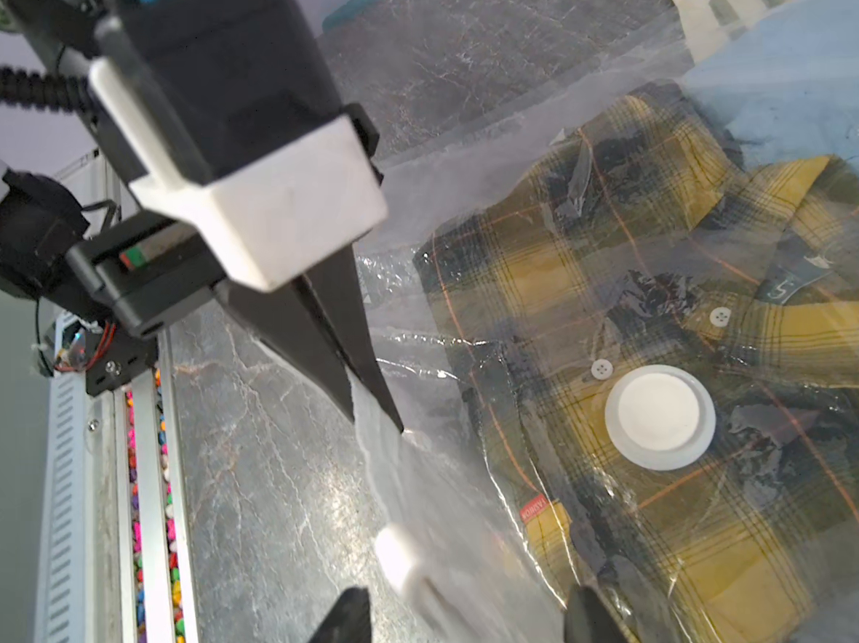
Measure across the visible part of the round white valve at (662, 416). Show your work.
Actual size ~ 5.6 cm
Endpoints: (611, 442), (708, 393)
Size in pixels = sqrt((708 - 611)**2 + (442 - 393)**2) = 109 px
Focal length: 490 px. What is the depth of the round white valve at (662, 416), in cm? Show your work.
Distance = focal length * actual size / size in pixels = 490 * 5.6 / 109 = 25.2 cm
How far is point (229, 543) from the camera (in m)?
0.352
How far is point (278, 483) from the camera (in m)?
0.361
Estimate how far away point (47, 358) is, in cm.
50.9
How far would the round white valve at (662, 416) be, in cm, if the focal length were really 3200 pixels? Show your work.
Distance = focal length * actual size / size in pixels = 3200 * 5.6 / 109 = 164.4 cm
